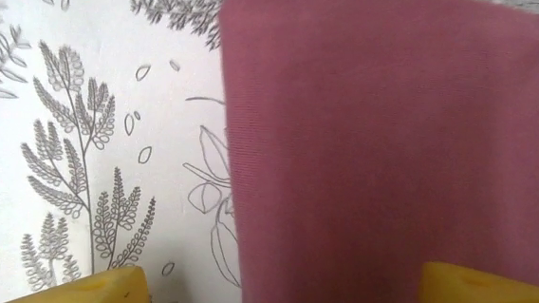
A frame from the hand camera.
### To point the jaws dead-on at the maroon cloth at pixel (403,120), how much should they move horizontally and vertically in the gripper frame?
Right by 4.1 cm, then up by 2.6 cm.

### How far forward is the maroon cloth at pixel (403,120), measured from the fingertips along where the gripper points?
Roughly 4.4 cm.

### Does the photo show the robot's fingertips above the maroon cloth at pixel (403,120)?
No.

